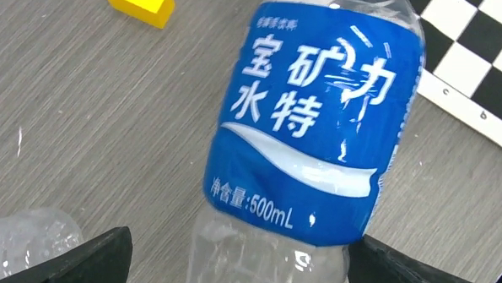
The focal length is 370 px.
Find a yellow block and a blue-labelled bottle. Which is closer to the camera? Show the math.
Yellow block: pixel (139, 9), depth ~ 29.6 cm
Blue-labelled bottle: pixel (328, 69), depth ~ 10.5 cm
Compare the depths: 10.5 < 29.6
Closer to the camera: blue-labelled bottle
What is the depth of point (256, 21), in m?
0.120
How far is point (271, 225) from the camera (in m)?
0.110
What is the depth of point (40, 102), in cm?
30.8
